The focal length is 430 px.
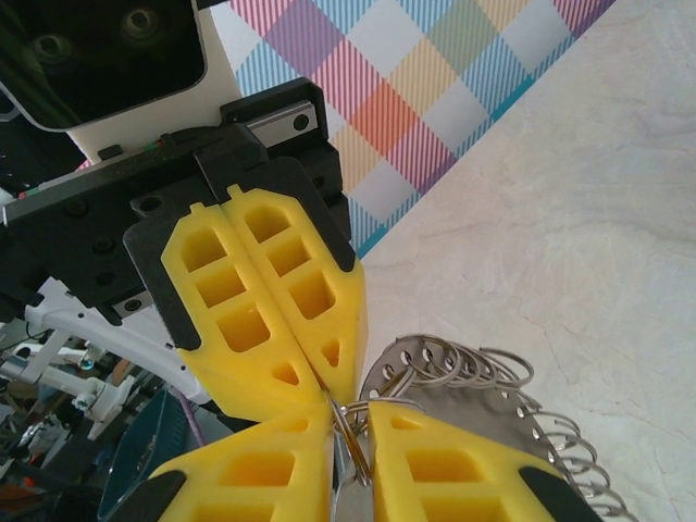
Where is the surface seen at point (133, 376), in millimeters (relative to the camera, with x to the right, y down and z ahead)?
(-650, 355, 1316)

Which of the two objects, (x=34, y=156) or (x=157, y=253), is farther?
(x=34, y=156)

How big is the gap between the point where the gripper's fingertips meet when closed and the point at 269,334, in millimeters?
32

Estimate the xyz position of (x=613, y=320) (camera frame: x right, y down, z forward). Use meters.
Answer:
(0.212, 0.045, 0.332)

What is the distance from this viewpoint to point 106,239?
129 mm

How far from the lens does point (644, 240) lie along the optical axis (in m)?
0.353

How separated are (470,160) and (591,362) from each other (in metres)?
0.402

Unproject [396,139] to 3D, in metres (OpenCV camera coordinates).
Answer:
(0.090, -0.206, 0.716)

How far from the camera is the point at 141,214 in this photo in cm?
11.7

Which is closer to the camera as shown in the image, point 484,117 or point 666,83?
point 666,83

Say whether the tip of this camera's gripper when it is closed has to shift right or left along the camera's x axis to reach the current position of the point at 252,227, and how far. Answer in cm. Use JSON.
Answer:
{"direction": "left", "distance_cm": 2.6}

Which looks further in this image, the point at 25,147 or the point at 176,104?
the point at 25,147

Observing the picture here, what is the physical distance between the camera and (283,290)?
0.108 meters

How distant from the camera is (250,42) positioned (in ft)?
2.026

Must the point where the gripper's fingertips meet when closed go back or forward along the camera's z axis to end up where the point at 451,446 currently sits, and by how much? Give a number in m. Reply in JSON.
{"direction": "back", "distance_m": 0.023}

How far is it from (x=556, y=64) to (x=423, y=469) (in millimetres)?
716

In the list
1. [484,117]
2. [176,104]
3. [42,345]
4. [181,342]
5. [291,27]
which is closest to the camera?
[181,342]

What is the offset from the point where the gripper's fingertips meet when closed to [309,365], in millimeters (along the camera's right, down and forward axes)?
(-9, -10, 9)

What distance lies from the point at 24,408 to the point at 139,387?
2.582 meters

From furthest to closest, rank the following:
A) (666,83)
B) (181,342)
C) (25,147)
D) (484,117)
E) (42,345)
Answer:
(42,345), (484,117), (666,83), (25,147), (181,342)

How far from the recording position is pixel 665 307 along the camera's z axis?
0.309 m

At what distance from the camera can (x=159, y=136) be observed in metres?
0.136

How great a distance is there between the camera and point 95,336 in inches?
16.22

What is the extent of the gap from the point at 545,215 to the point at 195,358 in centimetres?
44.5

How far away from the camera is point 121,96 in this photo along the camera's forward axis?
0.335 ft

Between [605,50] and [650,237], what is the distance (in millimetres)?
346

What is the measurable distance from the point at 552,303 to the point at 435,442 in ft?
1.172
